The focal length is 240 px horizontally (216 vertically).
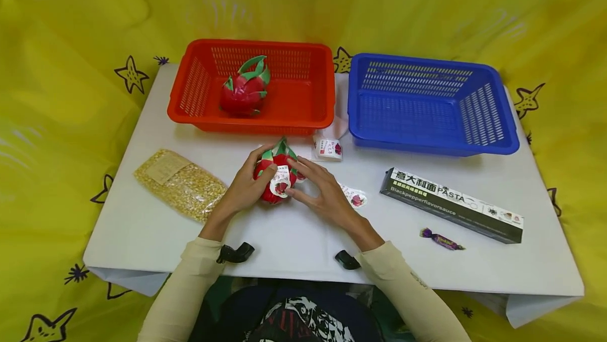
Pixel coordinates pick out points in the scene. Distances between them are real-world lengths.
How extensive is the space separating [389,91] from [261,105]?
1.163ft

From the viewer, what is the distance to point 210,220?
1.321ft

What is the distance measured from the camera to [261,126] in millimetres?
541

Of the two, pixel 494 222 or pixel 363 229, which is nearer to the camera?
pixel 363 229

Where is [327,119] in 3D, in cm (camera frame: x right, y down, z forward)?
(5.1, -12.1, 50.2)

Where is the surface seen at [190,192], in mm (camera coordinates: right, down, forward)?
(-240, 51, 493)

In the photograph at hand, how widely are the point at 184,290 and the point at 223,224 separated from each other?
120mm

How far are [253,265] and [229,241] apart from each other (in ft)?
0.24

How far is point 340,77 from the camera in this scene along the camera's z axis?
0.67m

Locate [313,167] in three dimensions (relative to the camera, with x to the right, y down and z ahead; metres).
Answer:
(0.020, -0.007, 0.486)

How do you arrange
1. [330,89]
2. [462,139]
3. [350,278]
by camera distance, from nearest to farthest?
[350,278] < [330,89] < [462,139]

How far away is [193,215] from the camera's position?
476mm

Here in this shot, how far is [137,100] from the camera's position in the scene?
1.967ft

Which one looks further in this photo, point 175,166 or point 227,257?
point 175,166

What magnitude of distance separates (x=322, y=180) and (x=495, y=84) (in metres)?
0.48

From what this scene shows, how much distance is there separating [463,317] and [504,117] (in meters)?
0.71

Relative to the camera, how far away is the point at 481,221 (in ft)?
1.63

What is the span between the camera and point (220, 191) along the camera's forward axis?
1.640 feet

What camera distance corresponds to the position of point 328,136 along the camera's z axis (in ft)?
1.94

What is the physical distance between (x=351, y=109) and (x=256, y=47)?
300mm

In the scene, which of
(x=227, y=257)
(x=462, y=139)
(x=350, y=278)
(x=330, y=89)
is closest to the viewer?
(x=227, y=257)

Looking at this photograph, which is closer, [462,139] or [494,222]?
[494,222]

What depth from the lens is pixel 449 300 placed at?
80.3 cm
